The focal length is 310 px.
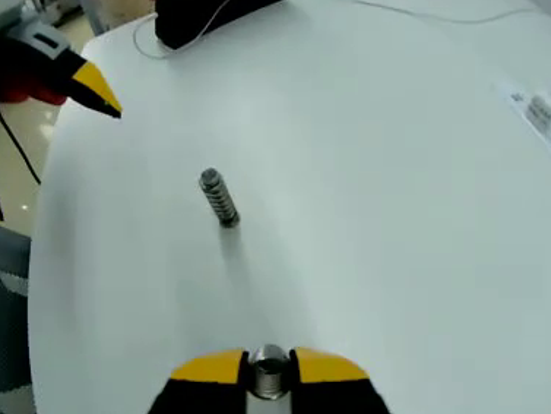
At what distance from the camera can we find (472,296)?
186 millimetres

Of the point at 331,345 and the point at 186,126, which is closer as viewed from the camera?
the point at 331,345

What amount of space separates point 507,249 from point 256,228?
210 millimetres

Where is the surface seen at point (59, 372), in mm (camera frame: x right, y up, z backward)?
(-177, -137, -180)

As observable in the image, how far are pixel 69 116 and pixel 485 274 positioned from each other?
0.511 meters

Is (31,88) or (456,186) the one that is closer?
(31,88)

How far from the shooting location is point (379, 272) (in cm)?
20.6

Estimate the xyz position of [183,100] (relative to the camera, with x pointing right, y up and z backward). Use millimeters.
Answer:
(-105, 122, -326)

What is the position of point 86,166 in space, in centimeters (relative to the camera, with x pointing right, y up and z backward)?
(-20.7, 4.5, -29.2)

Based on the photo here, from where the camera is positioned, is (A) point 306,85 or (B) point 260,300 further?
(A) point 306,85

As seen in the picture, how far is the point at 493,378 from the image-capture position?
0.500ft

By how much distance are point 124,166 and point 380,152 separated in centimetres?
24.7

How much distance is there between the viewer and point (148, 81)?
36.0 centimetres

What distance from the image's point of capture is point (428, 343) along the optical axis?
17.5cm

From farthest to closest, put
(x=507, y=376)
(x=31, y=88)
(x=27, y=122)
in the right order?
(x=27, y=122) > (x=31, y=88) > (x=507, y=376)

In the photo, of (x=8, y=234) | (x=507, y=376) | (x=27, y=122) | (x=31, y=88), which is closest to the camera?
(x=507, y=376)

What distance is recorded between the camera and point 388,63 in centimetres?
32.8

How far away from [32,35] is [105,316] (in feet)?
0.740

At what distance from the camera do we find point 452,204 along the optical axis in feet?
0.742

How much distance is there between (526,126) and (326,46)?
0.895 feet

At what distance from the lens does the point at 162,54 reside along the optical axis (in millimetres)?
394

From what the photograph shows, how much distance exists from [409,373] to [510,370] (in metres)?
0.086

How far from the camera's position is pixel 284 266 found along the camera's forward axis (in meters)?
0.215
